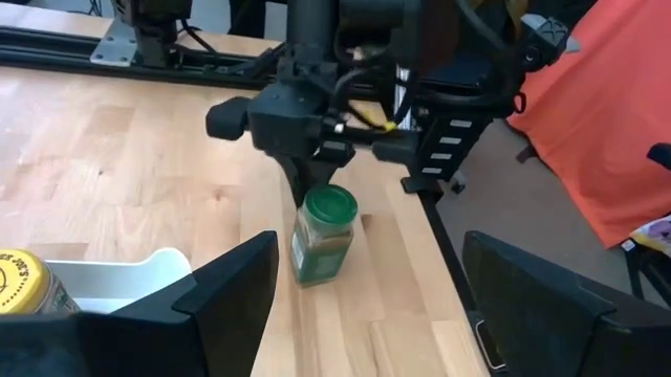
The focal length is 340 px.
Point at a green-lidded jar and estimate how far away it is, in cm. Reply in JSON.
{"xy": [322, 237], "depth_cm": 27.9}
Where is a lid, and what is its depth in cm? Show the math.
Pixel: (331, 207)
Opposite edges: (305, 204), (356, 204)
Span in the image = 356 - 305 = 51 px
Physical span ≈ 4.3 cm
Distance = focal length * physical span / span in the image = 340 * 4.3 / 51 = 28.7 cm
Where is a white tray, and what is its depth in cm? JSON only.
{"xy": [103, 284], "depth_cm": 27.4}
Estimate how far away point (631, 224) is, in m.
1.653
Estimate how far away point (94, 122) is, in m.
0.428
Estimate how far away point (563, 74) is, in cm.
192.9
